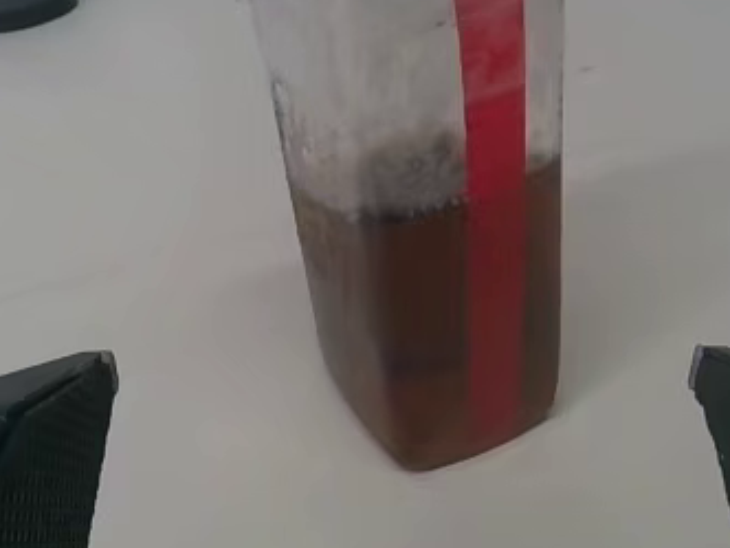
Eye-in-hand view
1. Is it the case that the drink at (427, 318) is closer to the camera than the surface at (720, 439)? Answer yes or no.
No.
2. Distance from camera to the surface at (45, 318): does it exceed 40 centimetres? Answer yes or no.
No.
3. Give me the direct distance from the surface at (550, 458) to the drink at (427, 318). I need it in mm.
52 millimetres.
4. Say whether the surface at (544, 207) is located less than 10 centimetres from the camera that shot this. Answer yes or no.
No.
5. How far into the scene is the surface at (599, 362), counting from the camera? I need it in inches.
8.7 inches.
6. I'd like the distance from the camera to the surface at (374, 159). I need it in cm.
15.9 centimetres.
